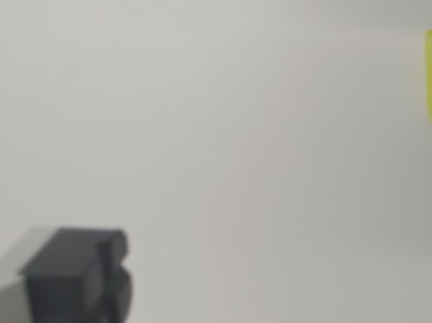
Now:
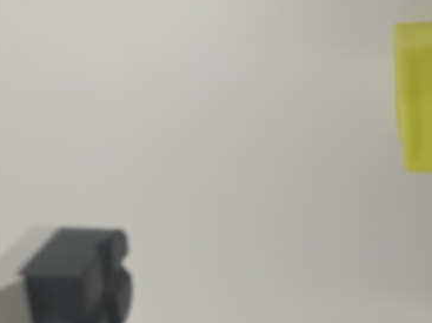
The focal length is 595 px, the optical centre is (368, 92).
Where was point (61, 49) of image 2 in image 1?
[157, 56]
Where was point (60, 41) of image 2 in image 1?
[156, 50]
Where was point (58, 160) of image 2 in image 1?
[151, 147]
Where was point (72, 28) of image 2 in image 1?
[166, 39]
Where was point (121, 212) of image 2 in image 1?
[202, 189]
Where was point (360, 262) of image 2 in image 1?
[398, 230]
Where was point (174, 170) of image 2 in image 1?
[246, 154]
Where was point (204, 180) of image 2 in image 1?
[270, 162]
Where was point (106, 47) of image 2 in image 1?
[193, 54]
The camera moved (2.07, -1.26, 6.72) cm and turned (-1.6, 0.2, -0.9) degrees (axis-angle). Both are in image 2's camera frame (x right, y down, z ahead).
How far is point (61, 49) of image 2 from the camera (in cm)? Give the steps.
Match in image 1: (157, 56)
Lens distortion: small
Without the rotation = (157, 56) rotated by (1.6, -0.2, 0.9) degrees = (155, 36)
Disparity in x = 155 − 61 = 94 px
Pixels from centre = 155 − 368 = -213 px
Depth = (focal length × move right − pixels from centre × move ahead) / disparity = (595 × 2.07 − (-213) × 6.72) / 94 = (1231.65 − (-1431.36)) / 94 = 2663.01 / 94 = 28.3 cm
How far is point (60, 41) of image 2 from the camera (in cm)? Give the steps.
Match in image 1: (156, 50)
Lens distortion: small
Without the rotation = (156, 50) rotated by (1.6, -0.2, 0.9) degrees = (154, 30)
Disparity in x = 154 − 60 = 94 px
Pixels from centre = 154 − 368 = -214 px
Depth = (focal length × move right − pixels from centre × move ahead) / disparity = (595 × 2.07 − (-214) × 6.72) / 94 = (1231.65 − (-1438.08)) / 94 = 2669.73 / 94 = 28.4 cm
